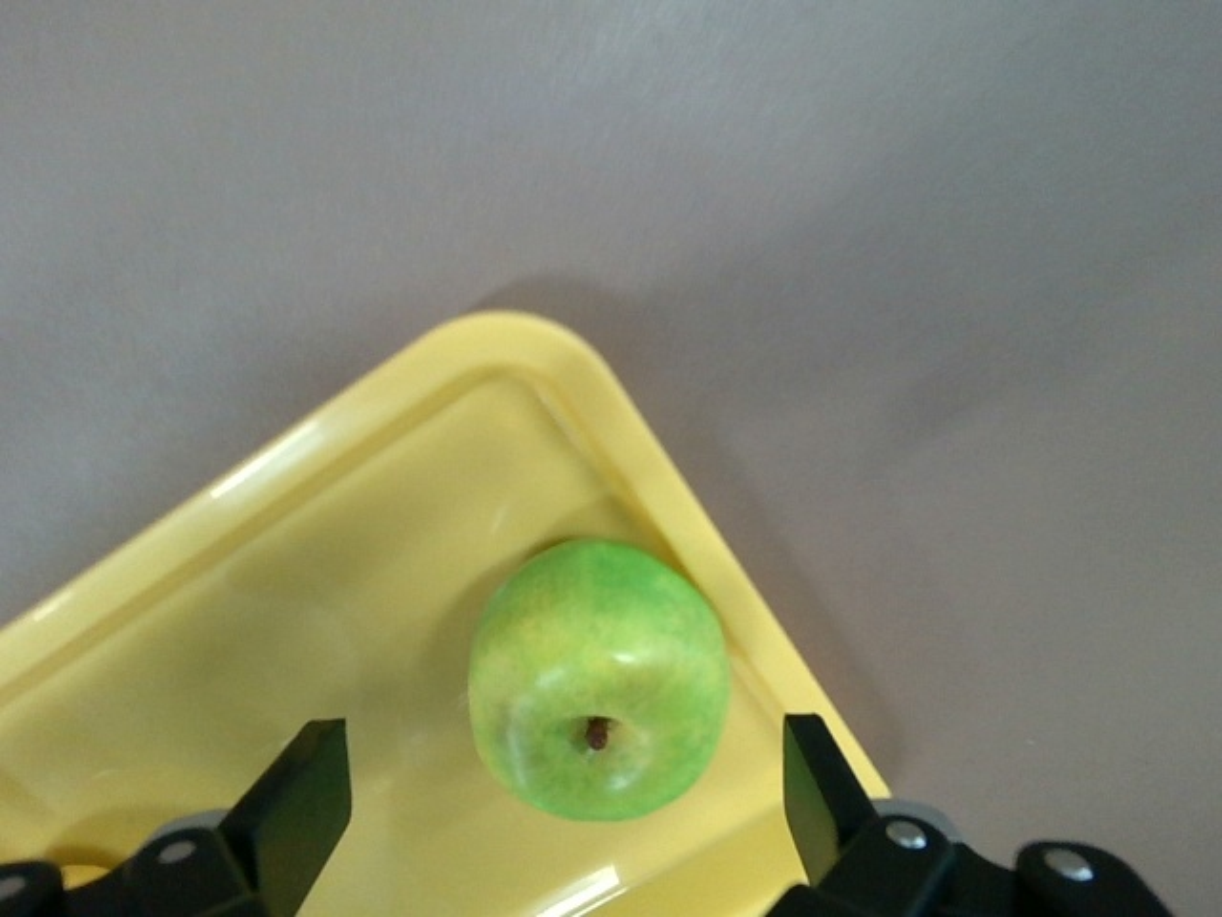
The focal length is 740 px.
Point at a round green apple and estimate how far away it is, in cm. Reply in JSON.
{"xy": [600, 667], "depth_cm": 19.8}
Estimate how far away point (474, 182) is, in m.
0.220
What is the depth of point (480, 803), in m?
0.296
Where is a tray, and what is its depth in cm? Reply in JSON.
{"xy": [319, 583], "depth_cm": 25.6}
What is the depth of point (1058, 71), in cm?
22.2
